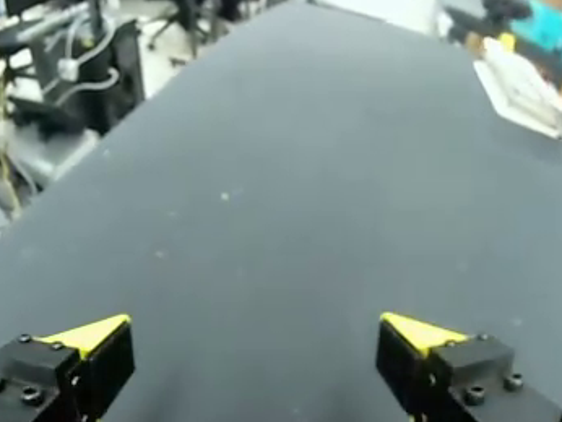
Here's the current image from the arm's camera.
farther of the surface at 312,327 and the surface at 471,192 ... the surface at 471,192
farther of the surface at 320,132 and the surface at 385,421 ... the surface at 320,132
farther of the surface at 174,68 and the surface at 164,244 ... the surface at 174,68
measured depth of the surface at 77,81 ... 105.3 centimeters
